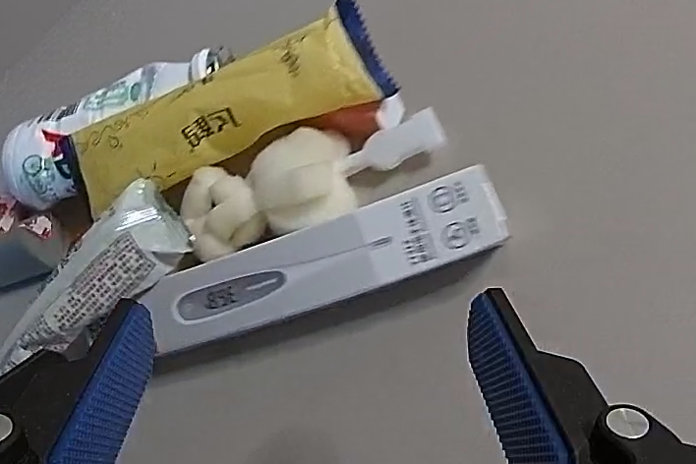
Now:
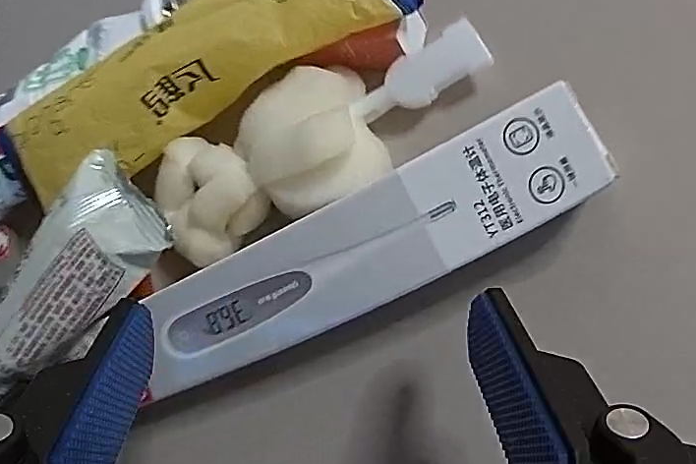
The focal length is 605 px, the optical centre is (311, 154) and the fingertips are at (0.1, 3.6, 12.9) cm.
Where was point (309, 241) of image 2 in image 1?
[287, 251]
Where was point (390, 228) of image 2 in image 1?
[344, 250]
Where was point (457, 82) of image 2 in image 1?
[416, 155]
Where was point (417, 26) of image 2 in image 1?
[395, 107]
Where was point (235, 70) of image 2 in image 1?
[254, 120]
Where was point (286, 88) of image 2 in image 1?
[290, 142]
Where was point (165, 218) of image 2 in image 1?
[187, 227]
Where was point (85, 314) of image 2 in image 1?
[119, 293]
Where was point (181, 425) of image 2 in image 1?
[176, 380]
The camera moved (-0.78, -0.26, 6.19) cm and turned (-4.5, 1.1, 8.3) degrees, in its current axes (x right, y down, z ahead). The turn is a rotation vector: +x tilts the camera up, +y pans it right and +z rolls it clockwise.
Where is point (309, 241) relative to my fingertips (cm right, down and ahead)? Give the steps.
Same point in image 1: (287, 251)
Lens distortion: small
With the camera's turn undone = (287, 251) rotated by (4.5, -1.1, -8.3) degrees = (286, 206)
Shift in y = 206 - 241 = -35 px
Pixels from centre = 206 - 154 = 52 px
Depth = (focal length * move down - pixels from centre * move ahead) / shift = (605 * (-0.26) - 52 * 6.19) / (-35) = (-157.3 - 321.88) / (-35) = -479.18 / (-35) = 13.7 cm
Right of the camera = (x - centre x) * depth / focal length = (309 - 311) * 13.7 / 605 = 0.0 cm
Down from the camera = (y - centre y) * depth / focal length = (241 - 154) * 13.7 / 605 = 2.0 cm
From the fingertips = (right, down, depth) - fingertips = (0.0, 2.0, 13.7) - (0.1, 3.6, 12.9) = (-0.1, -1.6, 0.8) cm
Between the fingers? maybe
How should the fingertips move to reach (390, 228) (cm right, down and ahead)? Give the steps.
Same point in image 1: (344, 250)
Lens distortion: small
With the camera's turn undone = (344, 250) rotated by (4.5, -1.1, -8.3) degrees = (342, 197)
Shift in x = 342 - 390 = -48 px
Pixels from centre = 342 - 311 = 31 px
Depth = (focal length * move right - pixels from centre * move ahead) / shift = (605 * (-0.78) - 31 * 6.19) / (-48) = (-471.9 - 191.89) / (-48) = -663.79 / (-48) = 13.8 cm
Right of the camera = (x - centre x) * depth / focal length = (390 - 311) * 13.8 / 605 = 1.8 cm
Down from the camera = (y - centre y) * depth / focal length = (228 - 154) * 13.8 / 605 = 1.7 cm
From the fingertips = (right, down, depth) - fingertips = (1.8, 1.7, 13.8) - (0.1, 3.6, 12.9) = (1.7, -1.9, 0.9) cm
Between the fingers? maybe
